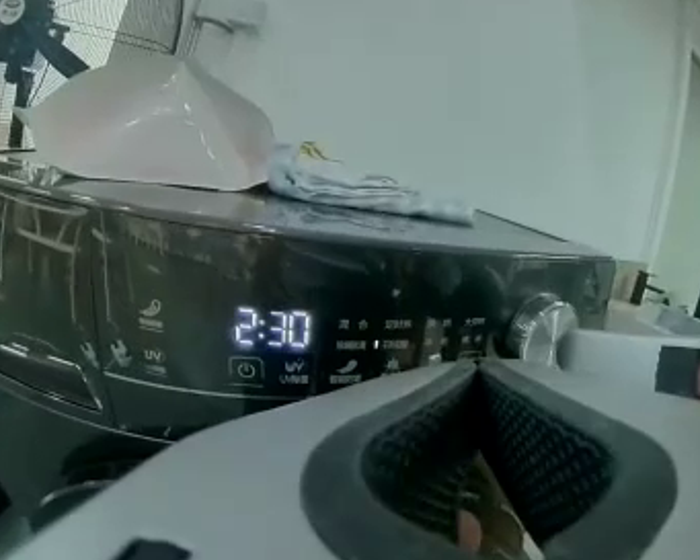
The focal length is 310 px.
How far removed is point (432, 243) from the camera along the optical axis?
7.07 inches

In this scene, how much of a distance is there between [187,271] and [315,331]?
70 millimetres

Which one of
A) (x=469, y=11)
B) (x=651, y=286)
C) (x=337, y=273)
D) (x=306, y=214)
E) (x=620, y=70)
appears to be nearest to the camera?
(x=337, y=273)

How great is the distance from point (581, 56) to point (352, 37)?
35.47 inches

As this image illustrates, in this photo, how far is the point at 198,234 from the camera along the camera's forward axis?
0.154 meters

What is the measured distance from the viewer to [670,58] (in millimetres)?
751

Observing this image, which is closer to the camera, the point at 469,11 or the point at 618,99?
the point at 469,11

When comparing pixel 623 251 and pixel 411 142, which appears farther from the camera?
pixel 623 251

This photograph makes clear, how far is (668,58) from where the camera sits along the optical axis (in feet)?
2.467

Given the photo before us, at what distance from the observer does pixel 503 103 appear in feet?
2.679

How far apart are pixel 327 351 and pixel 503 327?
11.8 centimetres

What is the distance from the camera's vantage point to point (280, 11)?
67.9cm

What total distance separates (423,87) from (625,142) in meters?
1.015

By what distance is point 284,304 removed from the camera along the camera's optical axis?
171mm

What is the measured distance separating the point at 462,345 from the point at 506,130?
3.116 feet

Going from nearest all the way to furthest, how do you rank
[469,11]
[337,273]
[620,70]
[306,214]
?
[337,273]
[306,214]
[469,11]
[620,70]

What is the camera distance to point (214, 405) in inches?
7.16

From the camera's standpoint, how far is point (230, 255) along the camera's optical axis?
6.30 inches

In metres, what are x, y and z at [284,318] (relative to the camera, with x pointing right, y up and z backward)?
(-0.034, -0.020, -0.174)

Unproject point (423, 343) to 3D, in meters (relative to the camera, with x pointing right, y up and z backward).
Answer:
(0.044, -0.040, -0.191)

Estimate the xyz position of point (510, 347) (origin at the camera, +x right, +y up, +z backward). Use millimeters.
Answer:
(108, -52, -200)

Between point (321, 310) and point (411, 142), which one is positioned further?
point (411, 142)

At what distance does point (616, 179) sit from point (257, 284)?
151.1cm
